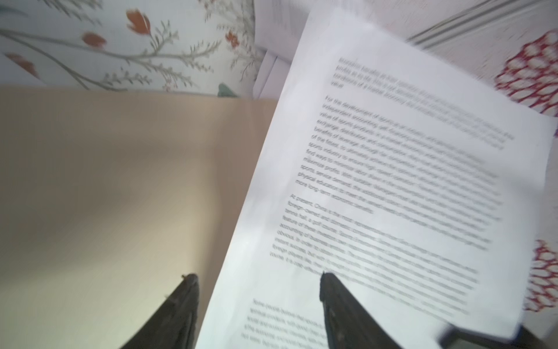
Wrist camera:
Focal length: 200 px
farther object (the spot at pixel (441, 126) | the spot at pixel (275, 50)): the spot at pixel (275, 50)
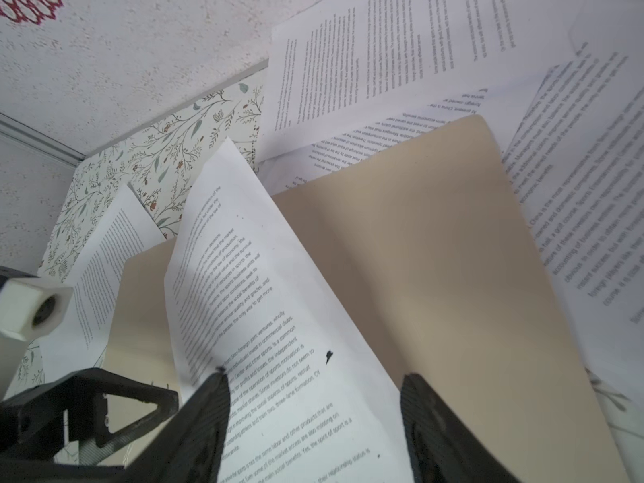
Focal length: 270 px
farther object (the spot at pixel (207, 299) | the spot at pixel (577, 352)): the spot at pixel (207, 299)
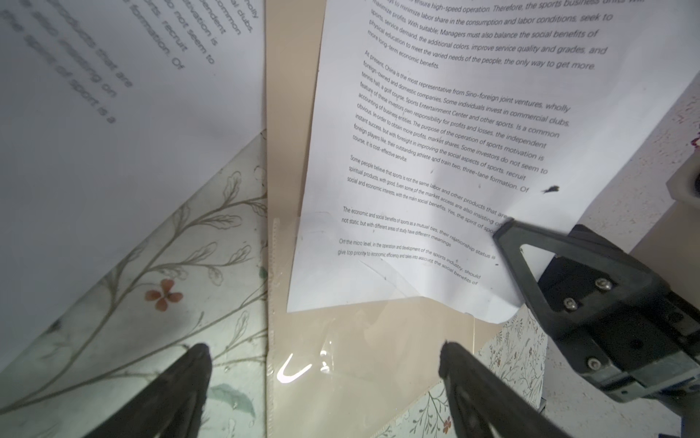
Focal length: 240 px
farther object (the spot at pixel (265, 140) | the spot at pixel (532, 98)): the spot at pixel (532, 98)
